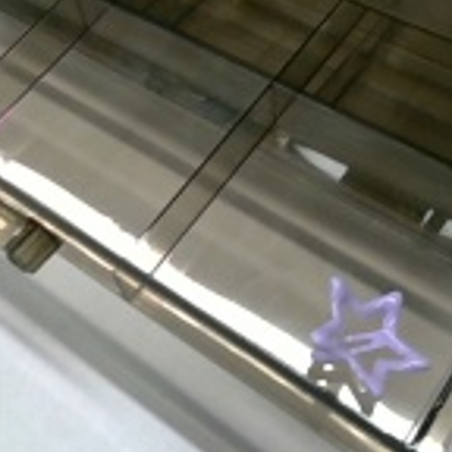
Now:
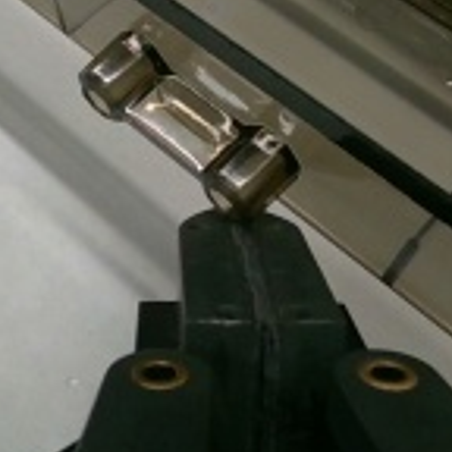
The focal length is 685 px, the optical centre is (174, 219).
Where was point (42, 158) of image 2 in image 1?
out of view
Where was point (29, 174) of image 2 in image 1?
out of view
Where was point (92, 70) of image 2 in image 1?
out of view
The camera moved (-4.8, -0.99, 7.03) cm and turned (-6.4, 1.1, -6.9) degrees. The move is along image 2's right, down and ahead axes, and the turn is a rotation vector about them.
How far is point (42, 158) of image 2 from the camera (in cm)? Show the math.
In image 1: out of view, so can't triangulate
Depth by eye ~ 14.9 cm
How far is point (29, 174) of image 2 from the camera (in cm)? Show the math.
In image 1: out of view, so can't triangulate
Depth by eye ~ 14.7 cm
